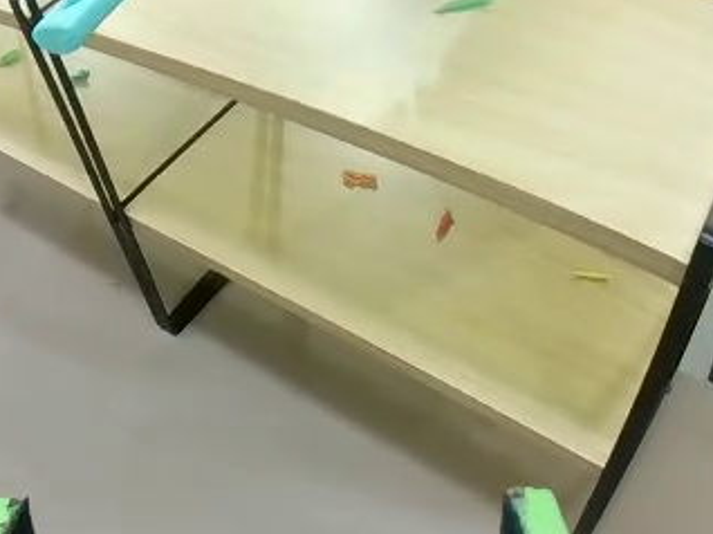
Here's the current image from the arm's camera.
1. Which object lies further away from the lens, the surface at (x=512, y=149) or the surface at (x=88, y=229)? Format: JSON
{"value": "surface at (x=88, y=229)"}
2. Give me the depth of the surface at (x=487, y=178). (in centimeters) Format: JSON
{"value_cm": 34.0}
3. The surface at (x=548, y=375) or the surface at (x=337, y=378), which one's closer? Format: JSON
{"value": "surface at (x=548, y=375)"}
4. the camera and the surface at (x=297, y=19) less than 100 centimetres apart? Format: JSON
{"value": true}
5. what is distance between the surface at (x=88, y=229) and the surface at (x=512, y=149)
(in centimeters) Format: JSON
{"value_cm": 57.8}
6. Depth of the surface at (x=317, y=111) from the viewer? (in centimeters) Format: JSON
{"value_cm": 37.5}
